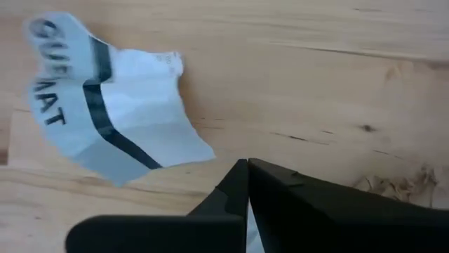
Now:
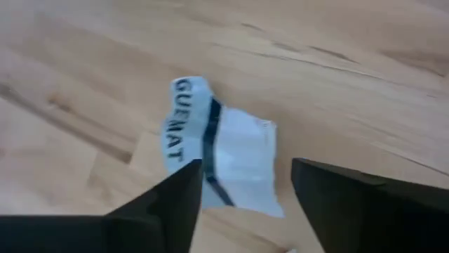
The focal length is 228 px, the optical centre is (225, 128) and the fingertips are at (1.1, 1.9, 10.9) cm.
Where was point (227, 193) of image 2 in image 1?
[139, 148]
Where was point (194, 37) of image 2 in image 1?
out of view
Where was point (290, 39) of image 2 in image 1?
out of view
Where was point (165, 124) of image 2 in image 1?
[31, 85]
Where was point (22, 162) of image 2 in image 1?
out of view
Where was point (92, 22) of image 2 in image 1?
out of view
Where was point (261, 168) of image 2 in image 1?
[166, 105]
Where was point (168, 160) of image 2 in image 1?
[48, 128]
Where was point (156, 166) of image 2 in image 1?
[43, 149]
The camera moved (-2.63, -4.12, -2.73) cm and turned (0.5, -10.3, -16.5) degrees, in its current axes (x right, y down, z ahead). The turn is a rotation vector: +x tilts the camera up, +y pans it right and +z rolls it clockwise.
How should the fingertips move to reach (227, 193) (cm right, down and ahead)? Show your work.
Match in image 1: (139, 148)
Lens distortion: small
With the camera's turn undone = (139, 148) rotated by (-0.5, 10.3, 16.5) degrees = (180, 131)
Shift in y = 131 - 193 = -62 px
Pixels from centre = 131 - 128 = 3 px
Depth = (focal length · move down - pixels from centre · move ahead) / shift = (228 · (-4.12) - 3 · (-2.73)) / (-62) = (-939.36 - (-8.19)) / (-62) = -931.17 / (-62) = 15.0 cm
Right of the camera = (x - centre x) · depth / focal length = (227 - 225) · 15.0 / 228 = 0.1 cm
Down from the camera = (y - centre y) · depth / focal length = (193 - 128) · 15.0 / 228 = 4.3 cm
From the fingertips = (right, down, depth) - fingertips = (0.1, 4.3, 15.0) - (1.1, 1.9, 10.9) = (-1.0, 2.4, 4.1) cm
Between the fingers? no
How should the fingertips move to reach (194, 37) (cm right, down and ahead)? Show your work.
Match in image 1: out of view, so can't triangulate
Estimated depth ≈ 16.7 cm
Right of the camera = (x - centre x) · depth / focal length = (194 - 225) · 16.7 / 228 = -2.3 cm
Down from the camera = (y - centre y) · depth / focal length = (37 - 128) · 16.7 / 228 = -6.7 cm
From the fingertips = (right, down, depth) - fingertips = (-2.3, -6.7, 16.7) - (1.1, 1.9, 10.9) = (-3.4, -8.6, 5.8) cm
Between the fingers? no
